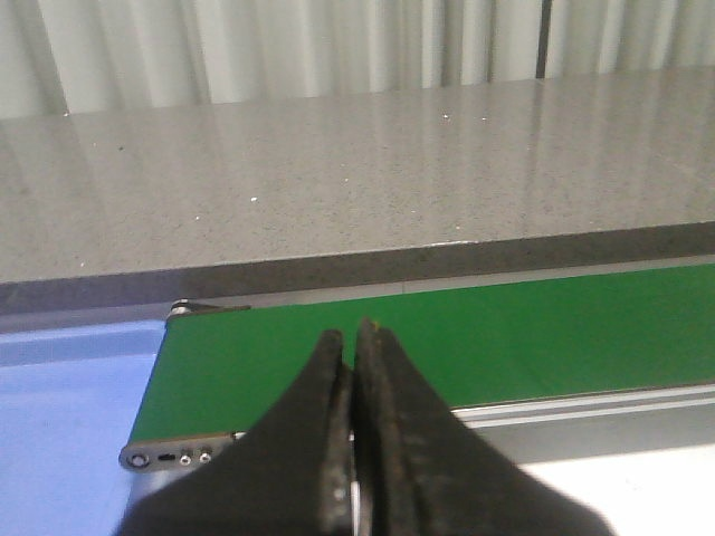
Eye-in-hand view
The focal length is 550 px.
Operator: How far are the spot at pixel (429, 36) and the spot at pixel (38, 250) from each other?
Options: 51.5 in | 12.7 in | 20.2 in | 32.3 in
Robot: 32.3 in
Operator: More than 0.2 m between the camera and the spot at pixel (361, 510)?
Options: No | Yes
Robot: No
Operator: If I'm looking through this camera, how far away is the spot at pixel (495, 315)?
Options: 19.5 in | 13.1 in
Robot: 19.5 in
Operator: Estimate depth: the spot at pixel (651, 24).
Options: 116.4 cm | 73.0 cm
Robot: 116.4 cm
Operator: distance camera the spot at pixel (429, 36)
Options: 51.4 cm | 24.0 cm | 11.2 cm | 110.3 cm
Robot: 110.3 cm
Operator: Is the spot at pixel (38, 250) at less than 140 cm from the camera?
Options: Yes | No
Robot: Yes
